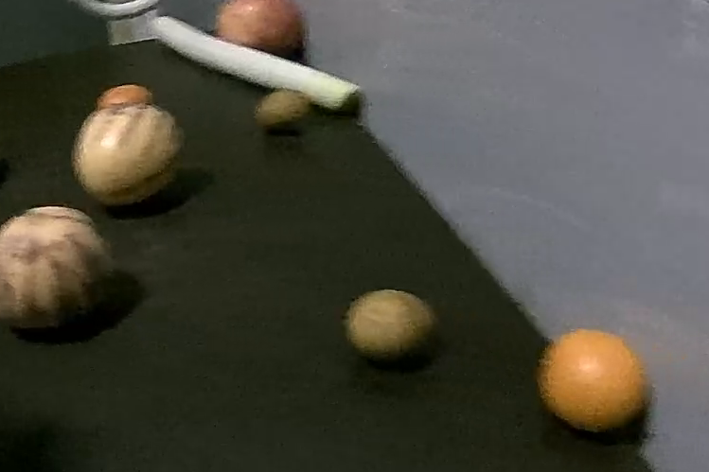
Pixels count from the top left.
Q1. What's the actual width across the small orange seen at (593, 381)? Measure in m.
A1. 0.036 metres

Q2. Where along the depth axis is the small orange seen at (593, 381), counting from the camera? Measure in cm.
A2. 21.2 centimetres

